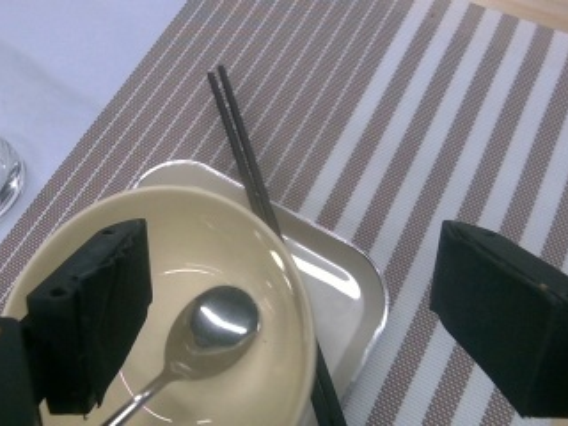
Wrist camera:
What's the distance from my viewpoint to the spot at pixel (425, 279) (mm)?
Around 210 mm
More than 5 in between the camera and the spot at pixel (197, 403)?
Yes
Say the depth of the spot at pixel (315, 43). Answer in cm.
Around 26.7 cm
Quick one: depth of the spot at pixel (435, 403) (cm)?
Around 19.0 cm
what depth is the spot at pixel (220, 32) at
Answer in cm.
Around 27.3 cm
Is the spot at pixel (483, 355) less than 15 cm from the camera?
Yes
